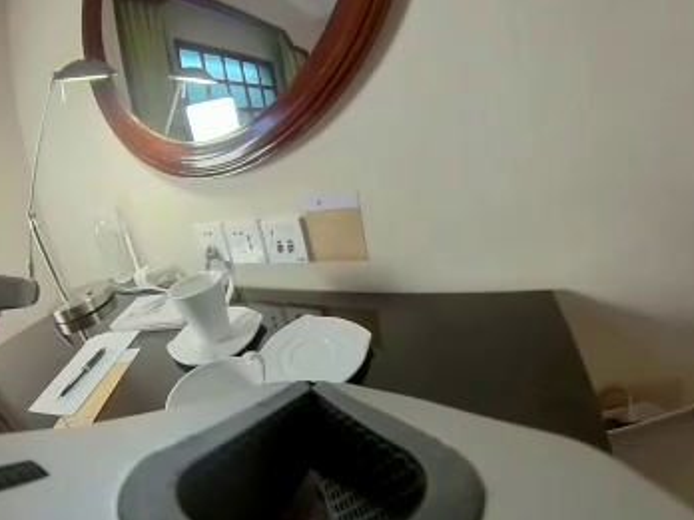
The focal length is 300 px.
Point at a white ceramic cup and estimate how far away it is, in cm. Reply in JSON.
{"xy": [200, 293], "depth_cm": 38.9}
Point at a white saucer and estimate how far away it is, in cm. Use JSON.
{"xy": [316, 347], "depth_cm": 37.9}
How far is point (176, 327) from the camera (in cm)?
50.1
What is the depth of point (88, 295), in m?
0.66
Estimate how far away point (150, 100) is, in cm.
57.7
